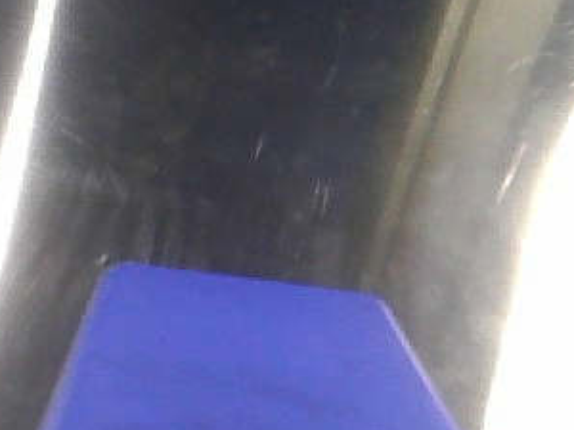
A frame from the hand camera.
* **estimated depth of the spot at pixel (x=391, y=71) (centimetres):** 31.9
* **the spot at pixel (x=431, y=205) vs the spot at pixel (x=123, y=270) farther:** spot at pixel (x=431, y=205)
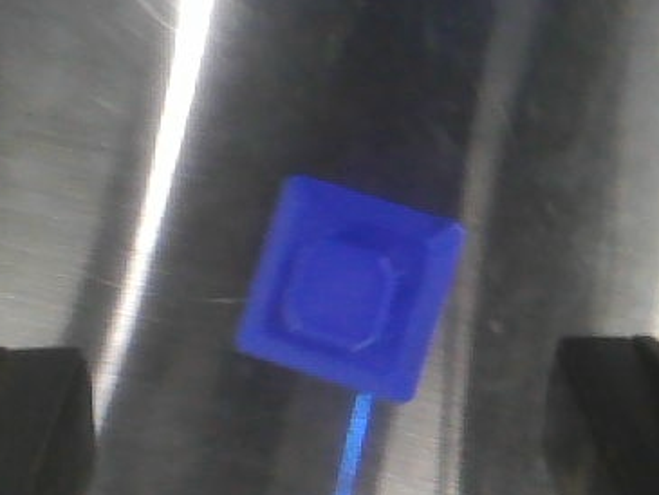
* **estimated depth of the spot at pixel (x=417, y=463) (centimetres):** 27.2
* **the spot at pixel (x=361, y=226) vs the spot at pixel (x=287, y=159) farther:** spot at pixel (x=287, y=159)
